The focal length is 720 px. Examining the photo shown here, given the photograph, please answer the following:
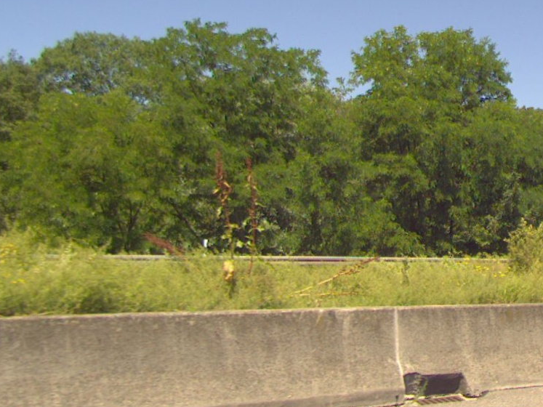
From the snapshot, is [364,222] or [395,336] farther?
[364,222]

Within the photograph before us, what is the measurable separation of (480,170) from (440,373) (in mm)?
32753

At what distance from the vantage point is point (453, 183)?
38511 mm

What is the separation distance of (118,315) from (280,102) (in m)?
29.1

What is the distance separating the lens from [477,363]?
23.6 ft

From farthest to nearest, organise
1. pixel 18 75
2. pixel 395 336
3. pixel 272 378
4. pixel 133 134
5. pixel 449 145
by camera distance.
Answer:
pixel 18 75 > pixel 449 145 > pixel 133 134 > pixel 395 336 > pixel 272 378

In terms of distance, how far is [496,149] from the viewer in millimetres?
37858

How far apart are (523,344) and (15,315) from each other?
4.90 m

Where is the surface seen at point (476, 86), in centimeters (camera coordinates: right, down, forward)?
(1213, -676, 4149)

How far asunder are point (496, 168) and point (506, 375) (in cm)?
3238

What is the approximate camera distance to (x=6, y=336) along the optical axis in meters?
6.02

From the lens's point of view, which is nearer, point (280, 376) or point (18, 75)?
point (280, 376)

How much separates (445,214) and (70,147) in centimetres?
2082

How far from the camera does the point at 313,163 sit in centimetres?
3333

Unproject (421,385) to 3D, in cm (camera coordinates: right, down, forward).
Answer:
(148, 174, 693)

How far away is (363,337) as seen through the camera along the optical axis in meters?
6.85

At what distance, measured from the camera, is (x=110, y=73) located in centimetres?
7405

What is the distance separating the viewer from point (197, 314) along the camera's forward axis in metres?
6.50

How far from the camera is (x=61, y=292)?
21.0 feet

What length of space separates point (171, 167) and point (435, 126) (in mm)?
13359

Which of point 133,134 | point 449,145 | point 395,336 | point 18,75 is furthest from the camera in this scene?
point 18,75

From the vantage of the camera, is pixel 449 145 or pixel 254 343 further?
pixel 449 145

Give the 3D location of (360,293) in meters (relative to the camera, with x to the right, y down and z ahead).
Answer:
(1.09, 1.07, 8.80)
